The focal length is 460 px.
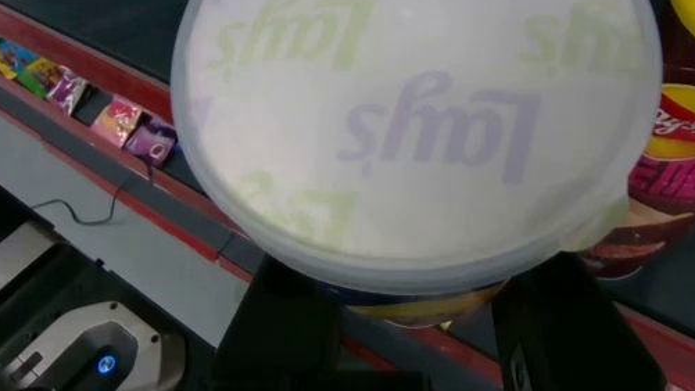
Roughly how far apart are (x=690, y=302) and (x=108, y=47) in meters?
0.580

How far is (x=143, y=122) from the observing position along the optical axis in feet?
3.308

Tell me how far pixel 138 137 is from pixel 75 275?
559 mm

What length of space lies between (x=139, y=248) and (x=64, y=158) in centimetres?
48.2

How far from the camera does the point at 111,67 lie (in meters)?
0.495

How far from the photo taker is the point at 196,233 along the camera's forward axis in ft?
4.427

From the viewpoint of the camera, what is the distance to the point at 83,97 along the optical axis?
106.4 cm

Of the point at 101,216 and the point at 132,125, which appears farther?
the point at 101,216

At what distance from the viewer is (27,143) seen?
5.582 feet

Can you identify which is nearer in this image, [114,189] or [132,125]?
[132,125]

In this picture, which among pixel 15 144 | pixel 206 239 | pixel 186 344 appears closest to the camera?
pixel 186 344

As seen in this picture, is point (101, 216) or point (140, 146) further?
point (101, 216)

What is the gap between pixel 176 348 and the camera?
1.471ft

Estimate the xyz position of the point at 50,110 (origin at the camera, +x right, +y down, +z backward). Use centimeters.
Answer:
(-70.8, -20.6, -112.0)

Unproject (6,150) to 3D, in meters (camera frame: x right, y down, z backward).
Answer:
(-1.232, -0.166, -1.711)

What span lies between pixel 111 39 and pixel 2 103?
64.00 inches

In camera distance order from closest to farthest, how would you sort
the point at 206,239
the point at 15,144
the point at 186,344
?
the point at 186,344, the point at 206,239, the point at 15,144

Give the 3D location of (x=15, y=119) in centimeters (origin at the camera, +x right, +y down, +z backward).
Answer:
(-120.9, -27.9, -172.1)

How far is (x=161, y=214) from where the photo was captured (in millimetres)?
1400

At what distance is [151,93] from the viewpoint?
476 mm

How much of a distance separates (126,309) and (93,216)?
121.2 cm

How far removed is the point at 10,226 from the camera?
20.37 inches

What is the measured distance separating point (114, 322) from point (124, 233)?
1108mm
